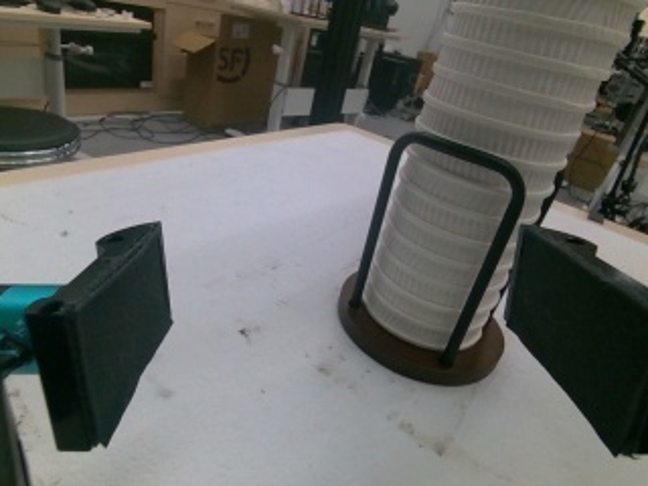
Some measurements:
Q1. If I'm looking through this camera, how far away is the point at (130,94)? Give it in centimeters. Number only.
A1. 258.3

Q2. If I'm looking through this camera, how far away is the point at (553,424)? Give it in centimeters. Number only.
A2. 24.7

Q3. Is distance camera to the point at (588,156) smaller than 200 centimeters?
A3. nope

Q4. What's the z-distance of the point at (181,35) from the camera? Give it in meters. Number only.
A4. 2.665

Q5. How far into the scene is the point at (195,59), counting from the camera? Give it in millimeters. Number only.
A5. 2527

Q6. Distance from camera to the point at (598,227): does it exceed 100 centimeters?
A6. nope

